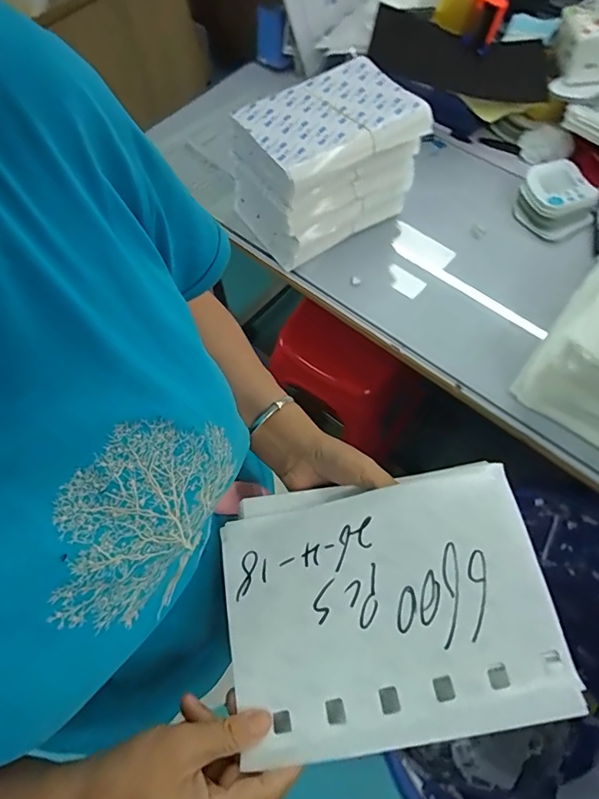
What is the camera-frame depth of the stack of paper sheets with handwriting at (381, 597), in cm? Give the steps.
Opposite edges: (229, 648), (551, 597)
True size parallel to the image plane ≈ 24.5 cm
Size in pixels = √((551 - 229)² + (648 - 597)²) = 326 px
Focal length ≈ 480 px
Distance from the camera = focal length · true size / size in pixels = 480 · 24.5 / 326 = 36.1 cm
